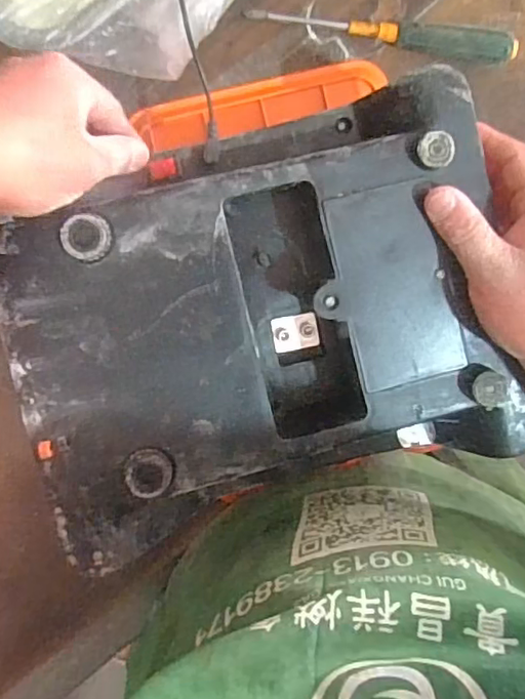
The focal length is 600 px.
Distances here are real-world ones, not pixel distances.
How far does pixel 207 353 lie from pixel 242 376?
0.93 inches

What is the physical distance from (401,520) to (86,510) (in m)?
0.17

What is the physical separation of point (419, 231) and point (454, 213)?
2.2 centimetres

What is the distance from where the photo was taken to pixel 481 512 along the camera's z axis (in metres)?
0.39

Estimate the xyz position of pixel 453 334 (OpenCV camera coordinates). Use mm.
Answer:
(109, -10, 347)

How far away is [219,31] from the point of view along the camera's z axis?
1.311 ft

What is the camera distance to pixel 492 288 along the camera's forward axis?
31.4 centimetres

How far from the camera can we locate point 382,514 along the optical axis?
1.186ft

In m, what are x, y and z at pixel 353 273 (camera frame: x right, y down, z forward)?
(0.051, -0.044, 0.335)

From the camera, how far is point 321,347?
0.39 meters

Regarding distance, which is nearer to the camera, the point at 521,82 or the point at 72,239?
the point at 72,239

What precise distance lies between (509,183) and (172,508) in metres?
0.27

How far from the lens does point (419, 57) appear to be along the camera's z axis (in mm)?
412

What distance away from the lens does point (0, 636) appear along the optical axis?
47.5 centimetres

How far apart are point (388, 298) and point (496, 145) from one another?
0.351 ft

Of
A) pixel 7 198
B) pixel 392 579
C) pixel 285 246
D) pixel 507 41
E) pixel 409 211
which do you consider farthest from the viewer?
pixel 507 41

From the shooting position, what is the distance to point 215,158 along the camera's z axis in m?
0.34

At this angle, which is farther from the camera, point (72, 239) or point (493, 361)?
point (493, 361)

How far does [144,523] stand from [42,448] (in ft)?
0.24

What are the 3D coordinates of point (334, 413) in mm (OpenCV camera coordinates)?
(45, 38, 388)

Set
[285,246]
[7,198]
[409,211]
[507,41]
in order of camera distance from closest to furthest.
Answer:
[7,198]
[409,211]
[285,246]
[507,41]

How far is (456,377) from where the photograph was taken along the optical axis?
1.151 feet

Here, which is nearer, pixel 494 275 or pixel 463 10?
pixel 494 275
